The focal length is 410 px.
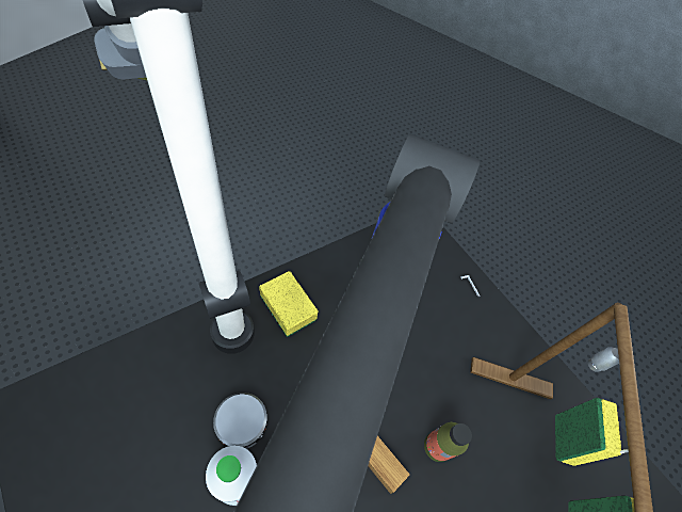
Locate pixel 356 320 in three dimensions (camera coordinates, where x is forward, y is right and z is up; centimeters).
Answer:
(24.6, 0.9, -3.8)

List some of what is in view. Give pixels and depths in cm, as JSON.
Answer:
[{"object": "plug", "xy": [604, 360], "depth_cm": 52.9}, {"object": "sponge", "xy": [288, 303], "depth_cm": 78.9}, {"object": "bottle", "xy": [229, 474], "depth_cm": 52.1}]

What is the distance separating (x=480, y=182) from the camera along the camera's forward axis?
2.33 metres

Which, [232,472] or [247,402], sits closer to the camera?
[232,472]

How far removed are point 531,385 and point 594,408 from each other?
304 mm

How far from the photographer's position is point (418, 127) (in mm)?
2527

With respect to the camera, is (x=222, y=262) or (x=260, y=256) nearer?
(x=222, y=262)

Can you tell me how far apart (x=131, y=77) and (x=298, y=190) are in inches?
57.96

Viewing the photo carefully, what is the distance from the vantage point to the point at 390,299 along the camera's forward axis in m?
0.26

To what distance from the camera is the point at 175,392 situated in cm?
71.1

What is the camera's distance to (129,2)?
30.1 centimetres

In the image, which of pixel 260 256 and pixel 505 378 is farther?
pixel 260 256

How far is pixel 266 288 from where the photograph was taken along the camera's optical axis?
2.627 feet

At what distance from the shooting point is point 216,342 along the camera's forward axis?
73.5 centimetres

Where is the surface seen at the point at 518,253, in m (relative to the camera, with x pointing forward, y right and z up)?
(2.079, 0.895, 0.013)

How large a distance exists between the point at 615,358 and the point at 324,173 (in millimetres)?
1835

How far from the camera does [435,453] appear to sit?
678mm

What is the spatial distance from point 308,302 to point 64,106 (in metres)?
2.21
